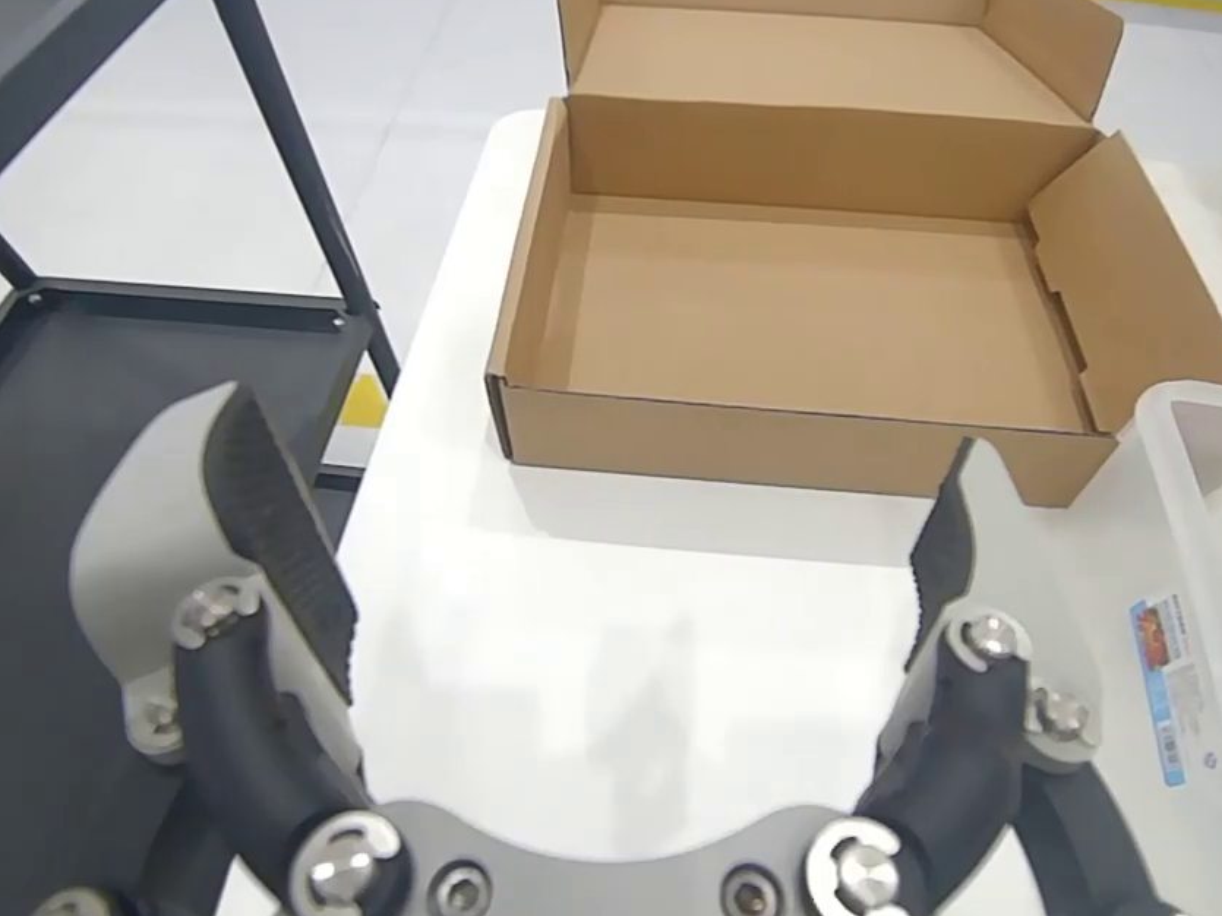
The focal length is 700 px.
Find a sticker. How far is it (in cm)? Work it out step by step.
Pixel: (1186, 720)
Endpoints: (1158, 598), (1195, 770)
Span in the image = sqrt((1195 - 1158)^2 + (770 - 598)^2) = 176 px
Real span: about 5.5 cm
Distance from the camera = focal length * real span / span in the image = 700 * 5.5 / 176 = 21.9 cm
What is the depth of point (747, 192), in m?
0.43
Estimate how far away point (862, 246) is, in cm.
42.6
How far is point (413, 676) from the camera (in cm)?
28.9
